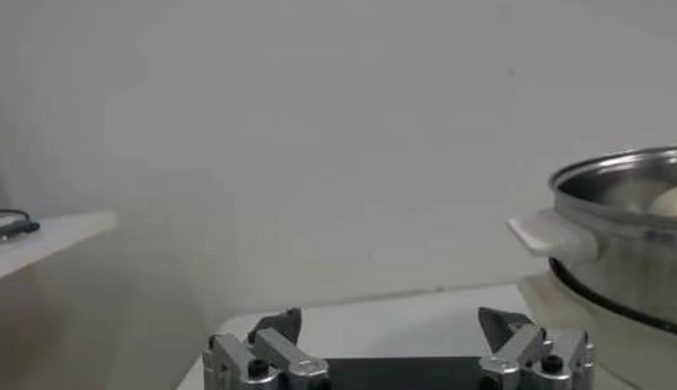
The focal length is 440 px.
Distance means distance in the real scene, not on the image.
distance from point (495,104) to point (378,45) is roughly 18.9 centimeters
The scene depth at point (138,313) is 74.0 centimeters.
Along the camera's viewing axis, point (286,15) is 62.5 centimeters out.
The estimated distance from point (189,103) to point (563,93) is 54.0 centimeters.
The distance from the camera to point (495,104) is 63.2 centimeters.
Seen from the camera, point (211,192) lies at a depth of 68.7 centimeters.
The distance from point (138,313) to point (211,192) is 24.6 centimeters.
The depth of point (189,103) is 65.9 centimeters.
